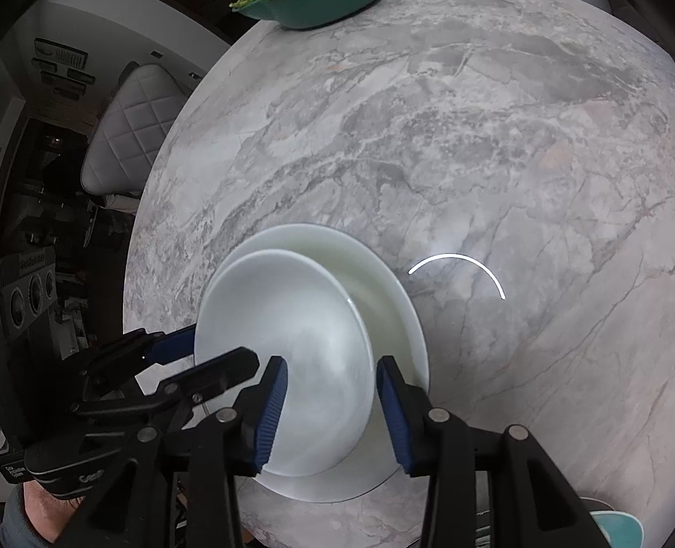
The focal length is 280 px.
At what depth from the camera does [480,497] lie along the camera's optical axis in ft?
0.395

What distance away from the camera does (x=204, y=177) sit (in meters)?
0.307

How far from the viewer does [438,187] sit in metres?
0.172

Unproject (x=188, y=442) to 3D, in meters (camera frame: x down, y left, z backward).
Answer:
(0.049, 0.044, -0.062)

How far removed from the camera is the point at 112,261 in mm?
2149

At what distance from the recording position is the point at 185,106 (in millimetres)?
406

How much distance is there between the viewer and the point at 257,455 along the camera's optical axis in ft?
0.204

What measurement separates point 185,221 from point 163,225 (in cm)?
7.2

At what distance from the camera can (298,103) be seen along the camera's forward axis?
249mm

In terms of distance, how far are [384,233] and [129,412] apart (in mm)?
181

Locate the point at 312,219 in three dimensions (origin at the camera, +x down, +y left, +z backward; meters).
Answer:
(-0.043, 0.019, -0.216)

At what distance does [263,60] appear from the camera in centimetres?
30.7

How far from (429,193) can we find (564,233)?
95 millimetres

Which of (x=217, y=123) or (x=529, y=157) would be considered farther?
(x=217, y=123)

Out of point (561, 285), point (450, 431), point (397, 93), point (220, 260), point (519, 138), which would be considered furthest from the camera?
point (220, 260)

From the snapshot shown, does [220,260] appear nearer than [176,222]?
Yes

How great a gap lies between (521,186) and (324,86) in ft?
0.686
